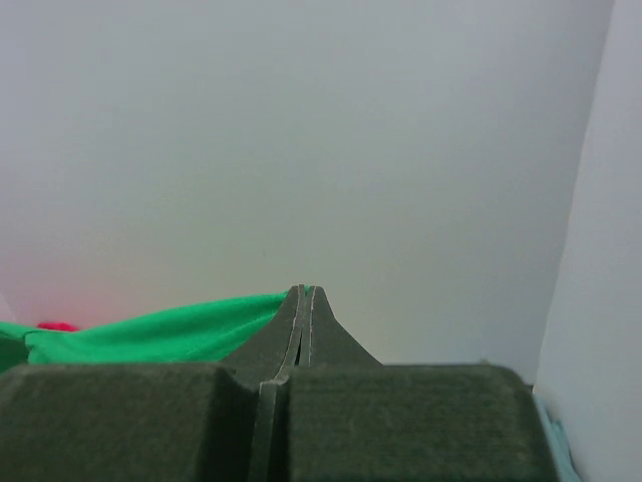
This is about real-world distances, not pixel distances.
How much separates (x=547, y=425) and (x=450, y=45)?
2.186 ft

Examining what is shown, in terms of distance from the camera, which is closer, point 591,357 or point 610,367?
point 610,367

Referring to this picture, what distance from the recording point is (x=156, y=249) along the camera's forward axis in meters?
0.794

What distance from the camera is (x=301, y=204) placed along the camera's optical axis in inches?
27.69

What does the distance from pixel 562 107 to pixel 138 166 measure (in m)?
0.704

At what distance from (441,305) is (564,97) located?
1.332ft

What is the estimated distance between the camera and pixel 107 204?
29.88 inches

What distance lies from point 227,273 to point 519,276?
558 mm

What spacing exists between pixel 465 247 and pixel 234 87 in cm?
47.7

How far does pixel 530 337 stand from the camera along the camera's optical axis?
77.6cm

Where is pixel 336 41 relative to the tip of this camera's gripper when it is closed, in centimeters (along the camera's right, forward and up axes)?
(2.5, 42.4, 31.4)

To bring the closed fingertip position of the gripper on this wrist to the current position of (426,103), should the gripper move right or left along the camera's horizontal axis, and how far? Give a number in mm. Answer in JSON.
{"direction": "right", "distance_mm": 163}

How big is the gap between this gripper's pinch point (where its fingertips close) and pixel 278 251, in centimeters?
61.3

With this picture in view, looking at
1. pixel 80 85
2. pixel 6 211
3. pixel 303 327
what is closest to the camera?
pixel 303 327

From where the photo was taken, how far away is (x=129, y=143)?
69.2cm

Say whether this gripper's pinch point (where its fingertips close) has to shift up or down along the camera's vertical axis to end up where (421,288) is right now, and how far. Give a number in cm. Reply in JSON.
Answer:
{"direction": "down", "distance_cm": 6.7}

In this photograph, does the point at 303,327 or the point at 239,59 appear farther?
the point at 239,59

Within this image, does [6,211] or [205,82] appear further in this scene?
[6,211]

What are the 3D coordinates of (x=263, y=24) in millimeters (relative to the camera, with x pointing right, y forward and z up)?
(-89, 575, 321)

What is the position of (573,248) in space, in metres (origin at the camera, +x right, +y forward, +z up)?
(0.412, 0.643, -0.009)

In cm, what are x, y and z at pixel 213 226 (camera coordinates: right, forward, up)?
(-21.1, 75.0, 3.2)

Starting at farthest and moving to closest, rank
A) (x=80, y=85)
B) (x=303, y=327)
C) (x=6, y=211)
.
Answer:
(x=6, y=211) > (x=80, y=85) > (x=303, y=327)

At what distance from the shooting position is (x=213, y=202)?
726 mm

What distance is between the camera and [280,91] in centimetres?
61.7

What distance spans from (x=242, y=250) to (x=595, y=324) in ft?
1.980

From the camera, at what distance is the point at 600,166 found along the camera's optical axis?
0.557m

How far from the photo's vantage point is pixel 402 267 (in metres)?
0.737
